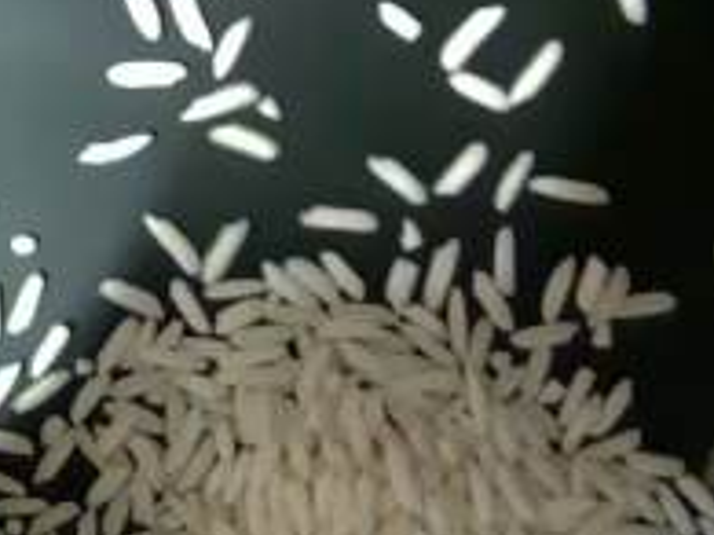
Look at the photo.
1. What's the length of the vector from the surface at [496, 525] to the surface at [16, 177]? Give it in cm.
6.0 centimetres
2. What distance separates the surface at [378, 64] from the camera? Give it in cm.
11.7 centimetres
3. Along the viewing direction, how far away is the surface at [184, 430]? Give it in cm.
12.0 centimetres
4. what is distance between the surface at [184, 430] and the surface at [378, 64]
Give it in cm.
4.1 centimetres
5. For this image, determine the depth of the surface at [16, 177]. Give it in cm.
11.2 centimetres
